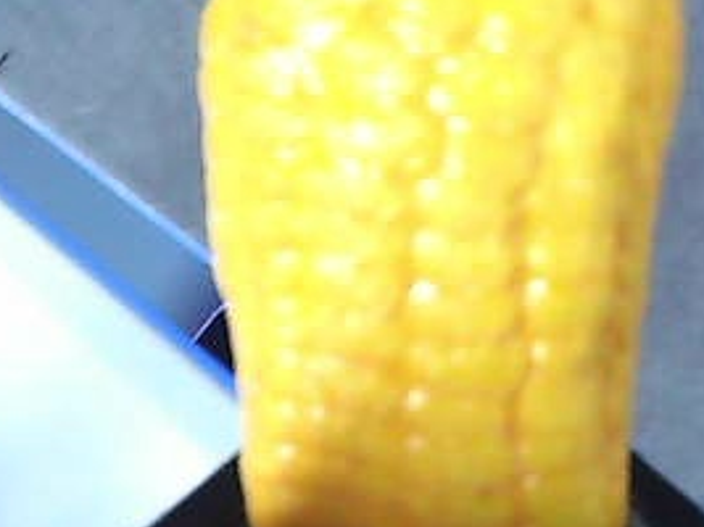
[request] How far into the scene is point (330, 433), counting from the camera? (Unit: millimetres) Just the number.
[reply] 96
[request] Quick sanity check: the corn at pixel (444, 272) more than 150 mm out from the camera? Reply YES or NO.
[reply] NO.
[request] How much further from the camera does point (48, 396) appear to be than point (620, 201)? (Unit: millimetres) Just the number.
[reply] 268
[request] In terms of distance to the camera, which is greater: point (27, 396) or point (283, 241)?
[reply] point (27, 396)
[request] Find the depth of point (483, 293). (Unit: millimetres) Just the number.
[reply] 91
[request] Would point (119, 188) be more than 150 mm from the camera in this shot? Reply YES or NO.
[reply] YES.
